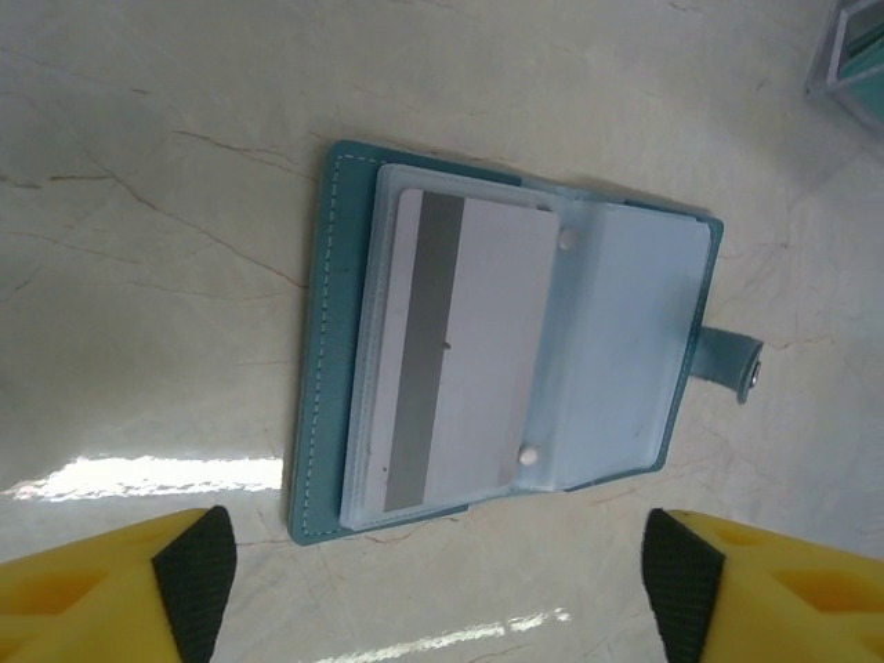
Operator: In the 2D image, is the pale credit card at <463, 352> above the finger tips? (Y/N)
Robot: Y
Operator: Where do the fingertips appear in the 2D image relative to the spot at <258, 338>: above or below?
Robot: below
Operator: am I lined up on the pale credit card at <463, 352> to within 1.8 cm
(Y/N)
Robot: Y
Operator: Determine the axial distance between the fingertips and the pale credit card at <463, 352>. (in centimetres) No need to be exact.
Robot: 6
